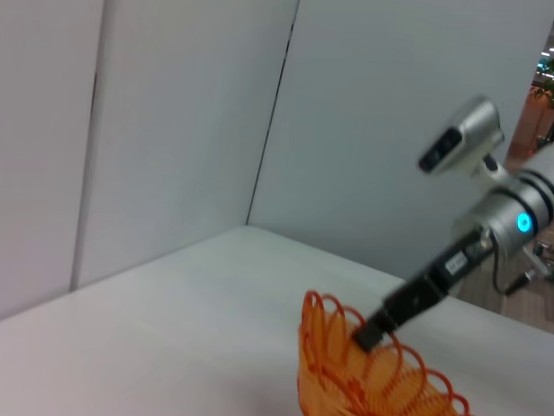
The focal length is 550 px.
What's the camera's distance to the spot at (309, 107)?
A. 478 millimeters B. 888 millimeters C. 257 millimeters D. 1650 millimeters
B.
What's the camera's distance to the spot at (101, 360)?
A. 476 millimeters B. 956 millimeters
A.
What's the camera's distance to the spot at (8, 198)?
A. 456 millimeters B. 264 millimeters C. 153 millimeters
A.
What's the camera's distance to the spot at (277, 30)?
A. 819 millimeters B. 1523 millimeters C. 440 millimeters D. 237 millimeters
A.
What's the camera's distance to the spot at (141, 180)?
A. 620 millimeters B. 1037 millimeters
A.
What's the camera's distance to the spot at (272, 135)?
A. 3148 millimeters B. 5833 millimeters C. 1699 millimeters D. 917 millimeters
D.
